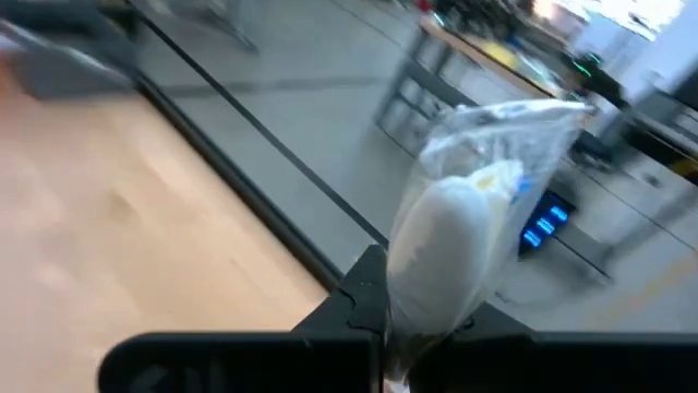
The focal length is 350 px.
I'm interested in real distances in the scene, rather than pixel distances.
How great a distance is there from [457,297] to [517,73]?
2.359 m

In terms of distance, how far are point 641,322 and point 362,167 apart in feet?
6.747

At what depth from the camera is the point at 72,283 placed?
11.48 inches

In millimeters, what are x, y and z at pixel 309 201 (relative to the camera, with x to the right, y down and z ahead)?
(-216, 19, 1845)

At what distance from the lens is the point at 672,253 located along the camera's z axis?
10.070 ft

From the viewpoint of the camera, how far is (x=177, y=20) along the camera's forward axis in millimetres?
2741

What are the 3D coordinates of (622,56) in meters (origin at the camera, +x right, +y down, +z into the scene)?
(2.050, -1.067, 2.628)

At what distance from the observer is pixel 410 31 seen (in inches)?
187.77

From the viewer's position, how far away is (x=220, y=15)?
3.037 metres

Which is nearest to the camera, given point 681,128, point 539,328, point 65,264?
point 65,264

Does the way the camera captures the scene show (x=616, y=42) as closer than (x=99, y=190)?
No

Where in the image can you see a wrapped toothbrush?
(469, 228)

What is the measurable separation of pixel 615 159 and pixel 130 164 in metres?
2.962

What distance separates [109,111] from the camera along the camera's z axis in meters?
0.460

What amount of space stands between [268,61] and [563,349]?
123.93 inches

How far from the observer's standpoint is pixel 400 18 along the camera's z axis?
5.002 m

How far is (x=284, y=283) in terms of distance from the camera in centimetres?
37.7

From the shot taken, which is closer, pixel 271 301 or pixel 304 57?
pixel 271 301
